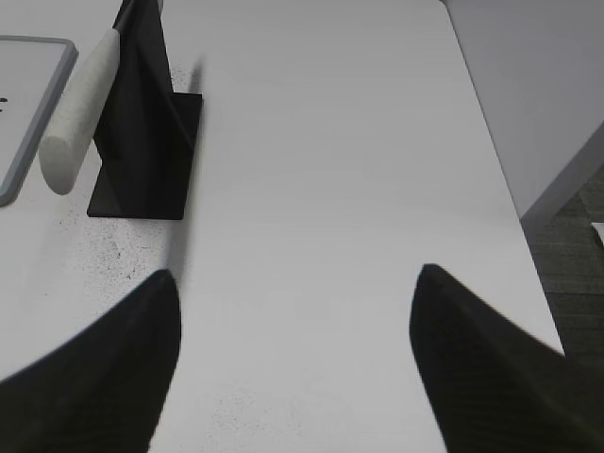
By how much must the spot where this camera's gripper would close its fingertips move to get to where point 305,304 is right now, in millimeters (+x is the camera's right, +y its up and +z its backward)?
(2, -48, -238)

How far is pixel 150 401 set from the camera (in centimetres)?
9.7

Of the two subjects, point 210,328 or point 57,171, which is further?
point 210,328

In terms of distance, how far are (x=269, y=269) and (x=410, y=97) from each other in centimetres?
25.9

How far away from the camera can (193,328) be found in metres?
0.341

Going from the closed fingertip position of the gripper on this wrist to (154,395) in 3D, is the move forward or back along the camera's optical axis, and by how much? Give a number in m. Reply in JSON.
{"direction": "back", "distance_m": 0.021}

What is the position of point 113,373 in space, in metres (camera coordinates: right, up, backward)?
(-0.032, -0.028, -0.079)

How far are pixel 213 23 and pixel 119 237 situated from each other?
301 millimetres

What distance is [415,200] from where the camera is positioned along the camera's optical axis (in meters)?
0.427

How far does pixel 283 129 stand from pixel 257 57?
4.49 inches

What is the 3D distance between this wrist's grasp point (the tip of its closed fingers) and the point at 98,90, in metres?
0.223

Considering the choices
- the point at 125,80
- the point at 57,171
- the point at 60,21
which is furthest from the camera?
the point at 60,21

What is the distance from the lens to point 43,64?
18.89 inches

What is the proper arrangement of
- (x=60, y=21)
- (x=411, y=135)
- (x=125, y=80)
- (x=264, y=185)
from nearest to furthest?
1. (x=125, y=80)
2. (x=264, y=185)
3. (x=411, y=135)
4. (x=60, y=21)

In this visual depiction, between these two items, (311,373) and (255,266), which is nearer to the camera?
(311,373)

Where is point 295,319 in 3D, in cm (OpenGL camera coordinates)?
(-0.6, -8.4, -35.2)

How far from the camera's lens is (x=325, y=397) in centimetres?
32.2

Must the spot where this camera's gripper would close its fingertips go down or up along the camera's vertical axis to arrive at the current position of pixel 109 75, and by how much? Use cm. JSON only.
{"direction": "up", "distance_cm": 11.2}

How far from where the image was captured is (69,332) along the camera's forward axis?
0.331 m

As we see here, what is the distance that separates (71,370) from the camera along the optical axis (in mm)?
75

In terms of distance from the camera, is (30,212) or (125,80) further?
(30,212)

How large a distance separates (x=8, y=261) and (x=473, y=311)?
37.2cm

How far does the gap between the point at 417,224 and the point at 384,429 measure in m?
0.174

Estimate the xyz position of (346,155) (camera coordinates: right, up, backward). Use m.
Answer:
(0.042, 0.053, -0.451)

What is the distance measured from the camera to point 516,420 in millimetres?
69

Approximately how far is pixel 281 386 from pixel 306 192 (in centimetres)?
17.1

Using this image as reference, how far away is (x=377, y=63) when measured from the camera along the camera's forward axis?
53.3 centimetres
